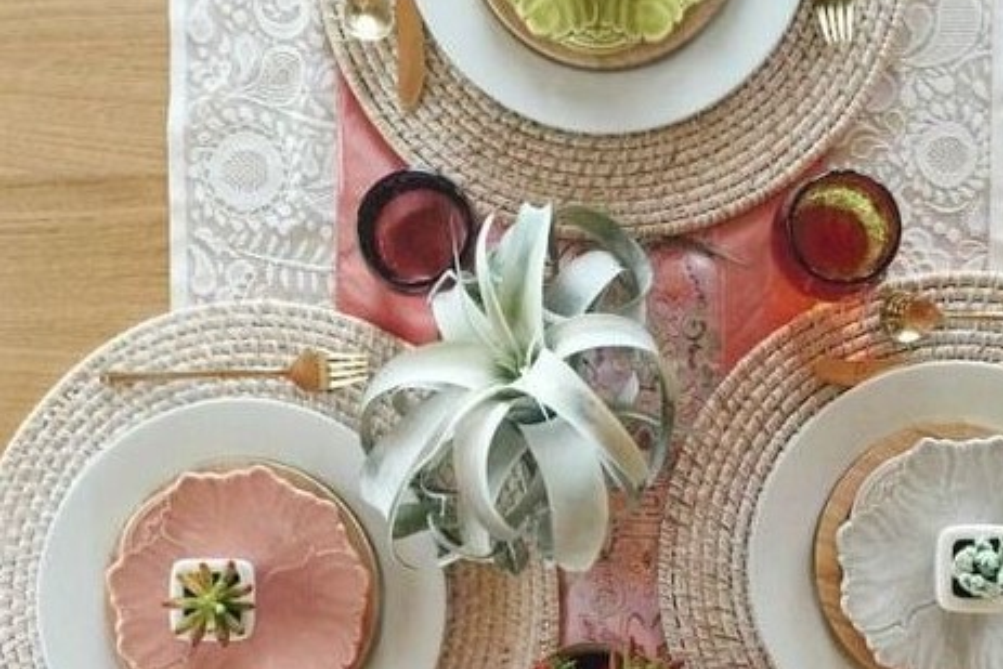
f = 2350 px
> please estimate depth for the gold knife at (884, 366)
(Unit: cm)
It's 155.7 centimetres away.
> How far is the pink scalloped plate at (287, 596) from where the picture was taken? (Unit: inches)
Maybe 60.1 inches.
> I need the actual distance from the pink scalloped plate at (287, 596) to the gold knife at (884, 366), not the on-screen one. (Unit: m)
approx 0.422 metres
